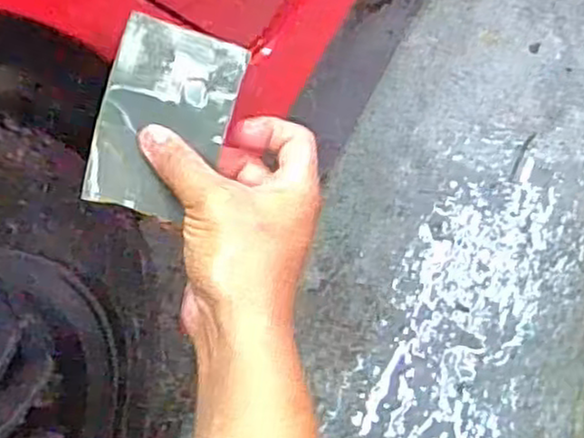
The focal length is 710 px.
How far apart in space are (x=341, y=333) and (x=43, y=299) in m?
0.365

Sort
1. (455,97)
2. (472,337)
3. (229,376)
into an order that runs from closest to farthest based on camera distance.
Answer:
(229,376)
(472,337)
(455,97)

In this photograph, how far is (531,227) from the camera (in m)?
0.873

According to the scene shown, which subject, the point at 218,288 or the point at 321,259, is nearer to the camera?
the point at 218,288

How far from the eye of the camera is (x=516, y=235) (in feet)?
2.854

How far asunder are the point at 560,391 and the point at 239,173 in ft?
1.678

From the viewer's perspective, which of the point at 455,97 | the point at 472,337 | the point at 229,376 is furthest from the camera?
the point at 455,97

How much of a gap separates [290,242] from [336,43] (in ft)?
2.392

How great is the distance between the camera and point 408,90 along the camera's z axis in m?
1.020

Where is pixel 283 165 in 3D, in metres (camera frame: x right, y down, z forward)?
(-0.003, -0.032, 0.437)

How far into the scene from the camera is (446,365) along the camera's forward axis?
0.810m

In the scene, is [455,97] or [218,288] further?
[455,97]

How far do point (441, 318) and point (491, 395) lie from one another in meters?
0.109

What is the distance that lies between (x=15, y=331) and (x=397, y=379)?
0.423m

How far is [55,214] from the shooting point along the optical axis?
1.745 feet

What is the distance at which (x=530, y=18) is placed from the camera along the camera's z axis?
42.13 inches

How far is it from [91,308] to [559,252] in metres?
0.548

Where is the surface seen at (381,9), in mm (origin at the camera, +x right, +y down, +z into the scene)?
(141, -317, 1102)

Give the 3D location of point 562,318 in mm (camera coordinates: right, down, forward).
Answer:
(323, 118, 808)

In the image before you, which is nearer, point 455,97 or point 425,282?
point 425,282

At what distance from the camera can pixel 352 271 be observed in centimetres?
88.2

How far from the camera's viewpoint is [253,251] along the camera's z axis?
38.9 centimetres

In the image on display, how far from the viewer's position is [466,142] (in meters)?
0.959
